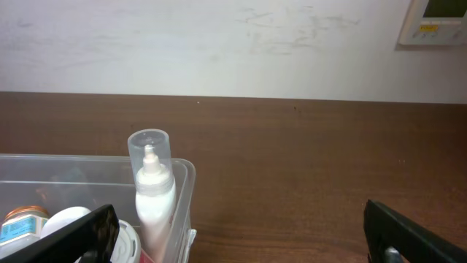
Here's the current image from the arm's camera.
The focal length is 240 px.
Left/right offset of the upright white bottle located at (152, 193) with respect to the end effector? A rough figure will do. left by 6 centimetres
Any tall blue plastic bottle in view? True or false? false
